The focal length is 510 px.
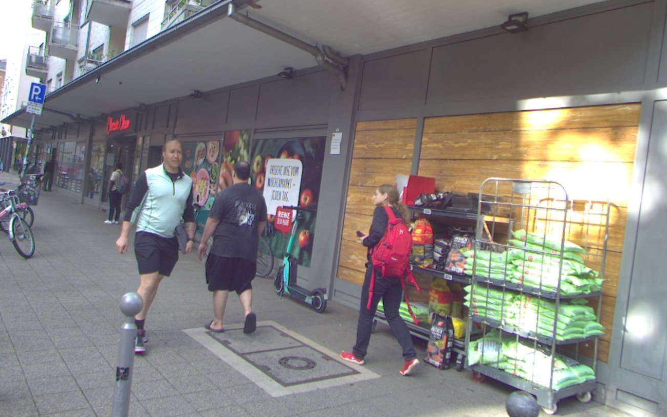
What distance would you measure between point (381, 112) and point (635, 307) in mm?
3690

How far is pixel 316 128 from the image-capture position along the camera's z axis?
7931 mm

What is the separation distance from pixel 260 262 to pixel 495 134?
2778 millimetres

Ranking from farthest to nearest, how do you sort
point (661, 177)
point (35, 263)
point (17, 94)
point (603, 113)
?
point (17, 94), point (35, 263), point (603, 113), point (661, 177)

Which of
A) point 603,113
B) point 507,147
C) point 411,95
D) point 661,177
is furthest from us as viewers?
point 411,95

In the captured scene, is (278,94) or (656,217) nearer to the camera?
(656,217)

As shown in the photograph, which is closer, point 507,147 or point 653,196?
point 653,196

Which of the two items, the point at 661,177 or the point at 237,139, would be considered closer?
the point at 661,177

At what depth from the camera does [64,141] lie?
24.2 m

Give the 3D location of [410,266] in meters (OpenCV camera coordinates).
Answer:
(0.64, 0.46, 4.29)

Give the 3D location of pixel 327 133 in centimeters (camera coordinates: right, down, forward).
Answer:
(-11, -107, 757)

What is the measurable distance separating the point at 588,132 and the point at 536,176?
60cm

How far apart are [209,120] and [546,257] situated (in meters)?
8.44

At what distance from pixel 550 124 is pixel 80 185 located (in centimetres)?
1995

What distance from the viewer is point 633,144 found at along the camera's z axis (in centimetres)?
441

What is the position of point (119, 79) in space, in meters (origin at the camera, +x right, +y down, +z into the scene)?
(-5.04, -2.91, 11.67)

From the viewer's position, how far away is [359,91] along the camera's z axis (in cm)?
714

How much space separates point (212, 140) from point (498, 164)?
22.9 ft

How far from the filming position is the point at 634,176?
4387mm

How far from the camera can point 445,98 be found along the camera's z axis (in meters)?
5.96

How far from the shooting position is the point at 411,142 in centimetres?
633

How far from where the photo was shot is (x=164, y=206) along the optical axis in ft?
14.6

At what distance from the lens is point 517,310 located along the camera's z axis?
14.0ft
